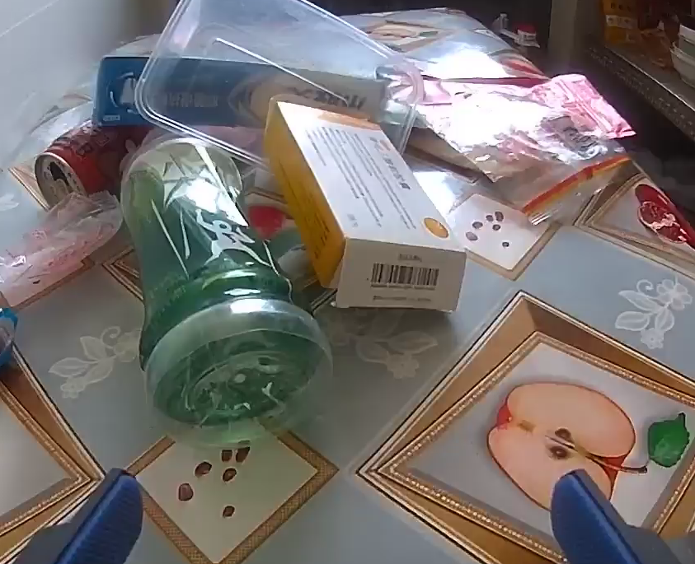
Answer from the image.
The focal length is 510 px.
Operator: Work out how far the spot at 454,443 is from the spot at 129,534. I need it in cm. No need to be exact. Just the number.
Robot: 13
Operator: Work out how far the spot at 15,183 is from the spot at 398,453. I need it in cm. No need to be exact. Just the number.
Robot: 39
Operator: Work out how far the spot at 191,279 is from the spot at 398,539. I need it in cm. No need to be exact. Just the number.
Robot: 12
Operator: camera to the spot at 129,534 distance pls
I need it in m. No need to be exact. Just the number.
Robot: 0.10
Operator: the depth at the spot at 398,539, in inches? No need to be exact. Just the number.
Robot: 6
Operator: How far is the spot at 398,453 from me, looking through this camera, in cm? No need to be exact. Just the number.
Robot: 18
